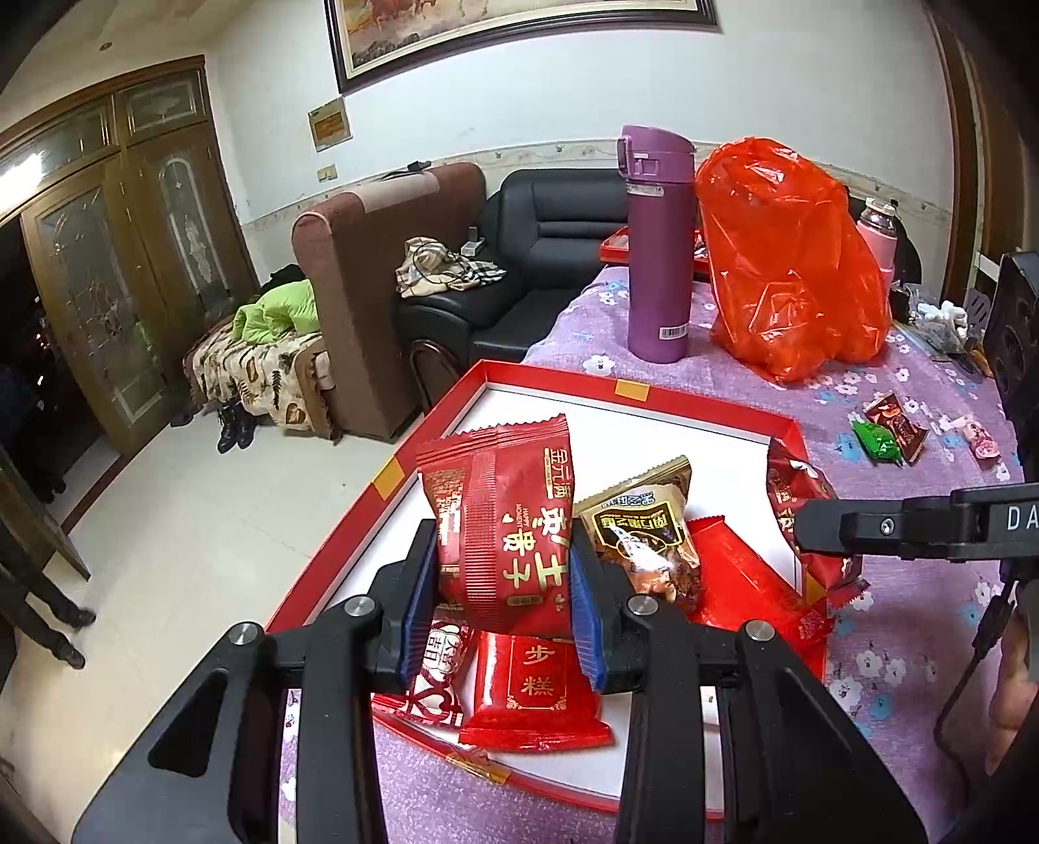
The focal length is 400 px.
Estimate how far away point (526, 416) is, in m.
0.31
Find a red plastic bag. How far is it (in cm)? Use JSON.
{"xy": [795, 276], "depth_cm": 28.7}
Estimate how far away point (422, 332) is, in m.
1.31
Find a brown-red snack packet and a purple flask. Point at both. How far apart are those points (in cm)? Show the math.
Brown-red snack packet: at (499, 487), depth ≈ 11.5 cm
Purple flask: at (654, 160), depth ≈ 25.1 cm
Difference in the image plane ≈ 26.1 cm
Depth difference = 25.1 - 11.5 = 13.6 cm
Straight-line distance = sqrt(difference in the image plane^2 + depth difference^2) = sqrt(26.1^2 + 13.6^2) = 29.4 cm
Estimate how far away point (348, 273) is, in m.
1.10
